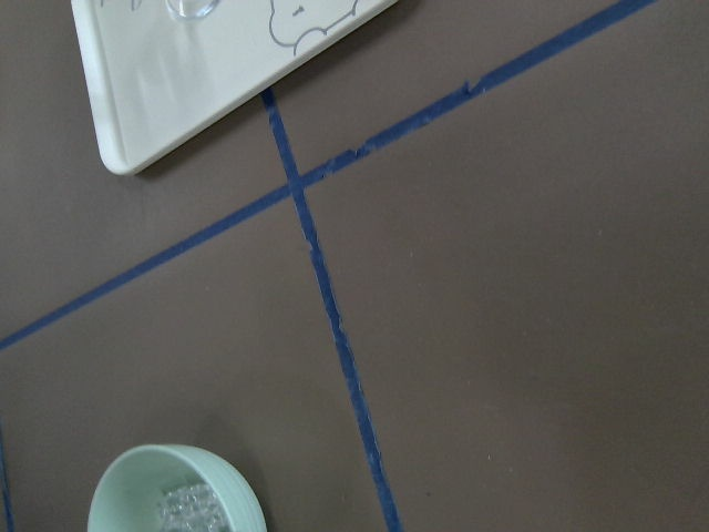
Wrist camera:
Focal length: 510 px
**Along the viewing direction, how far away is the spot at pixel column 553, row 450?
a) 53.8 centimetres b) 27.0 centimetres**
b)

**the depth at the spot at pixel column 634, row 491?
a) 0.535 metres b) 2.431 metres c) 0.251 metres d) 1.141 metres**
c)

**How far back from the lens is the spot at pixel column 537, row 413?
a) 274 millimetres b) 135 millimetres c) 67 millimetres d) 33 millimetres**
a)

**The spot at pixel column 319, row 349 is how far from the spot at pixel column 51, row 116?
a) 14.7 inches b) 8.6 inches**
a)

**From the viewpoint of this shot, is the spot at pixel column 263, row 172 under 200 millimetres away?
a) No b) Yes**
a)

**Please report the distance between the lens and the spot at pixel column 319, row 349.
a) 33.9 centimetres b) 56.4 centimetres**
a)

